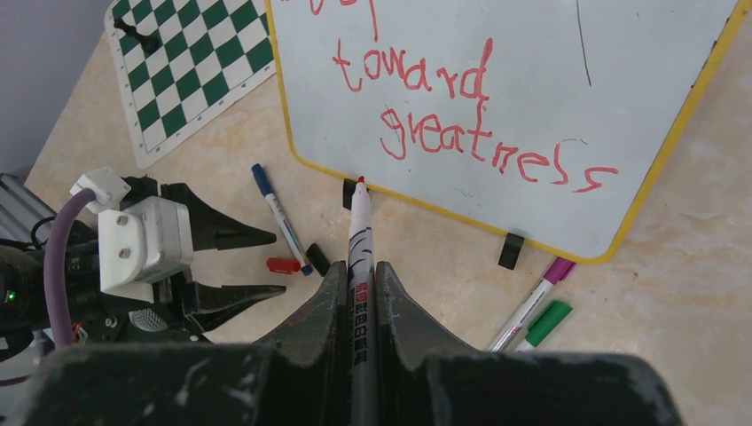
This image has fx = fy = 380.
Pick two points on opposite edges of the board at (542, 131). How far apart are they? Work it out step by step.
Actual size ~ 30.1 cm
Opposite edges: (288, 131), (680, 131)
Size in the image = 680 - 288 = 392 px
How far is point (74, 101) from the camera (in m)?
0.599
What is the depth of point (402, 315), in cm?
9.0
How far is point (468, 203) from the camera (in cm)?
30.7
